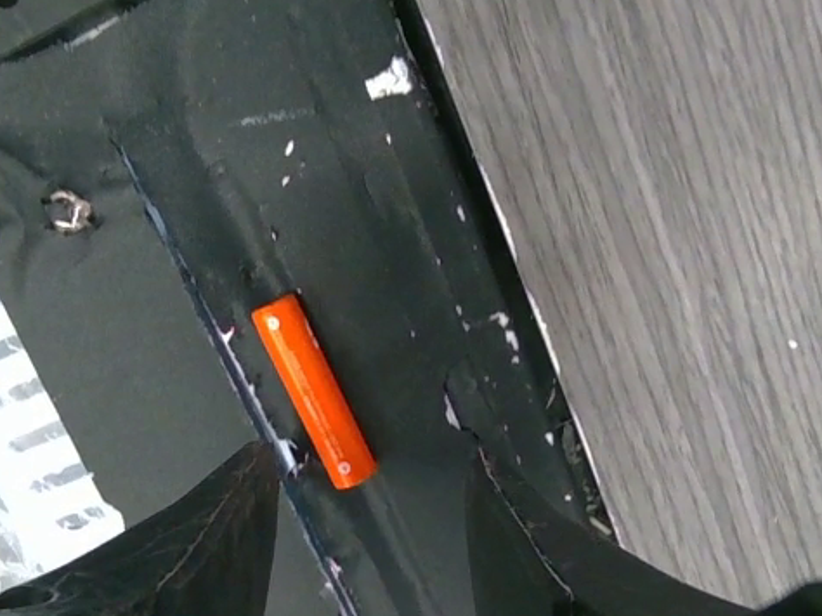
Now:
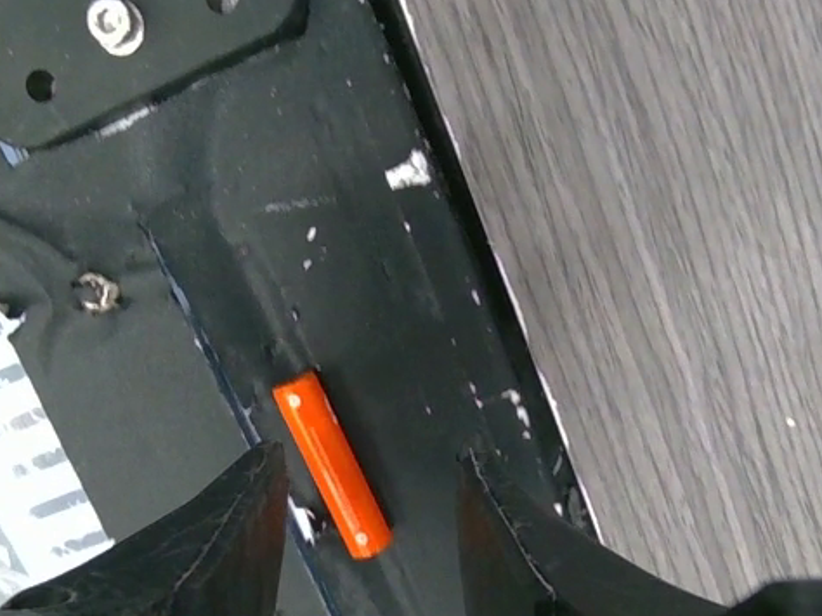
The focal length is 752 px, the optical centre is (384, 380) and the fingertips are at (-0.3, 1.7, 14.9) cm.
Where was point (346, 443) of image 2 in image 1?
[328, 369]
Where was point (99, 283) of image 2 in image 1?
[71, 201]
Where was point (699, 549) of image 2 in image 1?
[698, 480]
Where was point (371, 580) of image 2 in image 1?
[357, 515]
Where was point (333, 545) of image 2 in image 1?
[316, 477]
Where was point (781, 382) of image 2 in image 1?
[782, 301]
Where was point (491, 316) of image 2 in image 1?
[477, 234]
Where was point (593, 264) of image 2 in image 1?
[584, 177]
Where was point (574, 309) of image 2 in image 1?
[564, 225]
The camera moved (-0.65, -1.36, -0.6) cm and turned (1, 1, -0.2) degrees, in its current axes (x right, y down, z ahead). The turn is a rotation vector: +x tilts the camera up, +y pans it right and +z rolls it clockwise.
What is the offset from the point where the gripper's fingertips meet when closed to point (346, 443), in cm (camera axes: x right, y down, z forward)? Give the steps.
Match in image 1: (328, 369)
Lens distortion: small
Corrected for the turn = (328, 369) rotated by (-1, -1, 0.2) degrees = (315, 382)
Shift in y = 382 - 443 = -61 px
Pixels from centre = 382 - 380 = 2 px
Depth = (focal length · move down - pixels from centre · move ahead) / shift = (752 · (-1.36) - 2 · (-0.6)) / (-61) = (-1022.72 - (-1.2)) / (-61) = -1021.52 / (-61) = 16.7 cm
Right of the camera = (x - centre x) · depth / focal length = (346 - 384) · 16.7 / 752 = -0.8 cm
Down from the camera = (y - centre y) · depth / focal length = (443 - 380) · 16.7 / 752 = 1.4 cm
Offset = (right, down, depth) - fingertips = (-0.8, 1.4, 16.7) - (-0.3, 1.7, 14.9) = (-0.5, -0.3, 1.8) cm
If I closed now, would that point be between the fingertips? maybe
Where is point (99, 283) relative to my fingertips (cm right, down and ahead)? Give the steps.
Match in image 1: (71, 201)
Lens distortion: small
Corrected for the turn = (71, 201) rotated by (-1, -1, 0.2) degrees = (57, 212)
Shift in y = 212 - 283 = -71 px
Pixels from centre = 212 - 380 = -168 px
Depth = (focal length · move down - pixels from centre · move ahead) / shift = (752 · (-1.36) - (-168) · (-0.6)) / (-71) = (-1022.72 - 100.8) / (-71) = -1123.52 / (-71) = 15.8 cm
Right of the camera = (x - centre x) · depth / focal length = (99 - 384) · 15.8 / 752 = -6.0 cm
Down from the camera = (y - centre y) · depth / focal length = (283 - 380) · 15.8 / 752 = -2.0 cm
Offset = (right, down, depth) - fingertips = (-6.0, -2.0, 15.8) - (-0.3, 1.7, 14.9) = (-5.7, -3.7, 0.9) cm
If I closed now, would that point be between the fingertips? no
